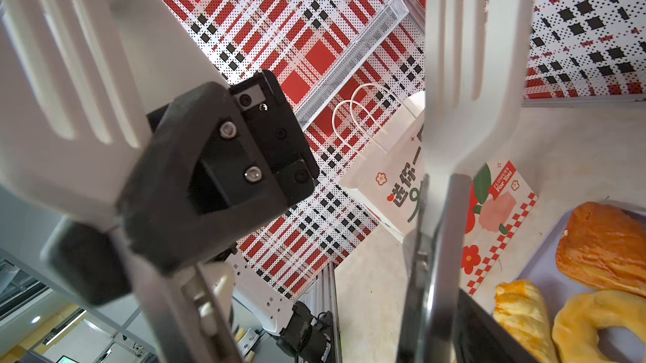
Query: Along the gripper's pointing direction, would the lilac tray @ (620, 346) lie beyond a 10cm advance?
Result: no
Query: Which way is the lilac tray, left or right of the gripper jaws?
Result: right
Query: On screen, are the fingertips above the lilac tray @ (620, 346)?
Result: yes
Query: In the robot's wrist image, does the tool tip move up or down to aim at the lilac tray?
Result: down
